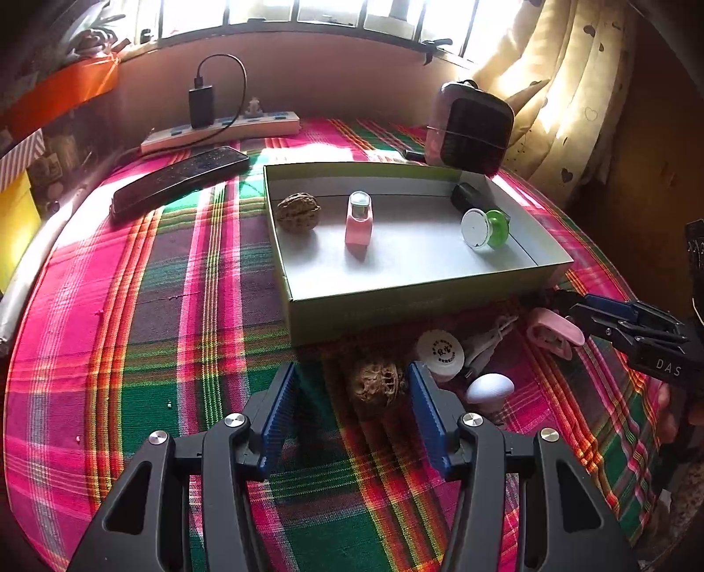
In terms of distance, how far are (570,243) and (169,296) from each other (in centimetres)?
46.1

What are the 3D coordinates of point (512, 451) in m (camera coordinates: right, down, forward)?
(0.049, 0.047, 0.063)

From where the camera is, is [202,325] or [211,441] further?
[202,325]

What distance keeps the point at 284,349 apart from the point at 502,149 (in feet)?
1.201

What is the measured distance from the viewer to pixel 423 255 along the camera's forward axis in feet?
0.653

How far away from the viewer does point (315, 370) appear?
13.1 cm

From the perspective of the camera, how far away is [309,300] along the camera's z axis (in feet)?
0.357

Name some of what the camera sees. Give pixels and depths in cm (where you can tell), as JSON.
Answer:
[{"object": "pink clip", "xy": [555, 331], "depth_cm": 14.3}, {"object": "white cable", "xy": [489, 341]}, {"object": "open box", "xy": [307, 317], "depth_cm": 11.7}, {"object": "walnut", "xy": [378, 382], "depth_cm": 10.9}, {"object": "pink bottle", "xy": [359, 224], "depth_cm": 17.8}, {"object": "white round jar", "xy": [440, 354], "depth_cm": 12.5}]

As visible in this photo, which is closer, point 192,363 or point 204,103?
point 192,363

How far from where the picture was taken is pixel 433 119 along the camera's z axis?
283 millimetres

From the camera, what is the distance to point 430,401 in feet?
0.291

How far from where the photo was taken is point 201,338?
131mm

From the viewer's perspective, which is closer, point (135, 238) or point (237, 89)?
point (135, 238)

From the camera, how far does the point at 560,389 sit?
0.457 ft

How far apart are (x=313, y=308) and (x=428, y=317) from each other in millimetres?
75

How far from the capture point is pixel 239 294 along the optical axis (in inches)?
6.03

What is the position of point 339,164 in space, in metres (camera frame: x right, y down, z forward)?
(-0.010, -0.115, 0.212)

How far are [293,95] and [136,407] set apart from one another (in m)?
0.573
